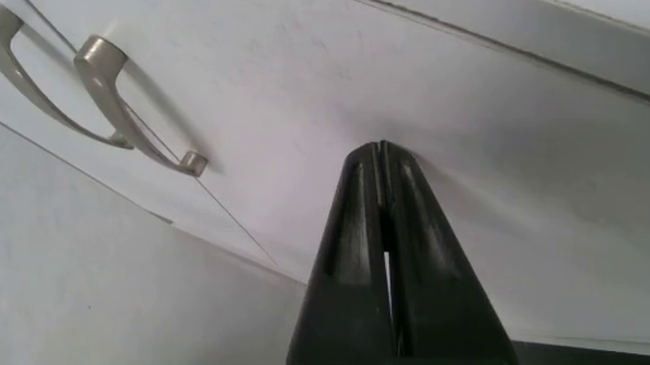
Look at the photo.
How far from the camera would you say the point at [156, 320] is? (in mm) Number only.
868
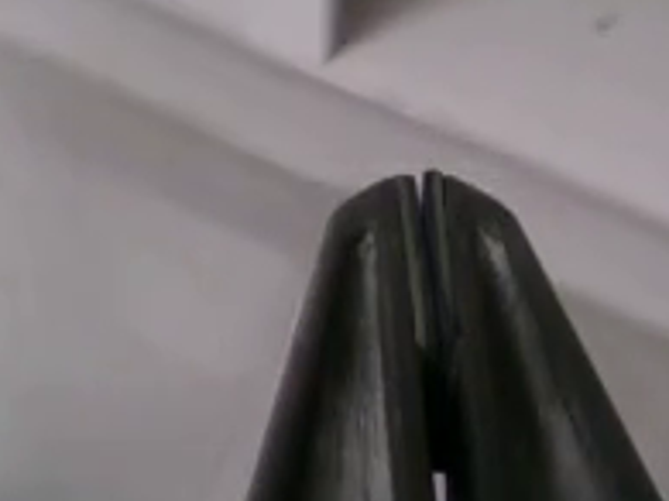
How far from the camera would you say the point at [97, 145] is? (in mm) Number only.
742
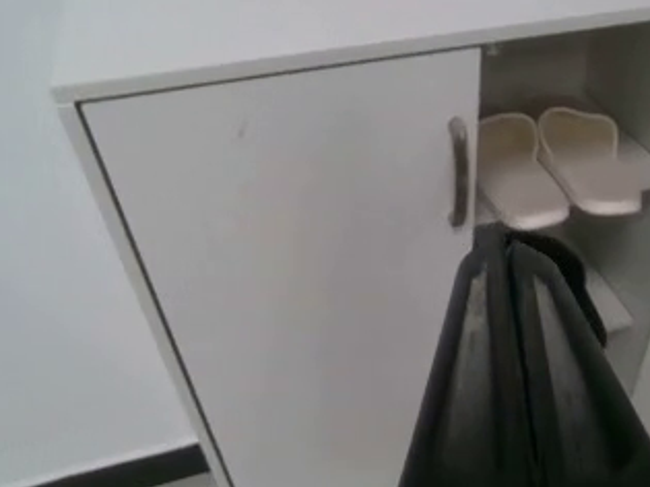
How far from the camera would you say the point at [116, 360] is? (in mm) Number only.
951
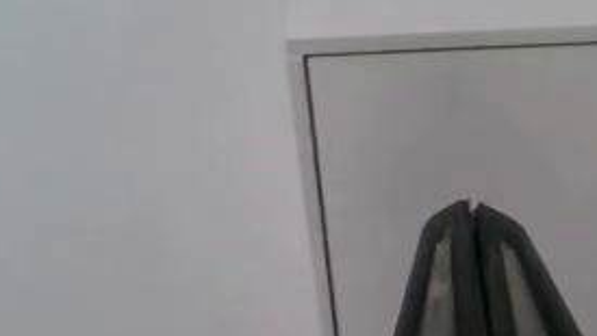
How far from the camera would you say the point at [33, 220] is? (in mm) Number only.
881
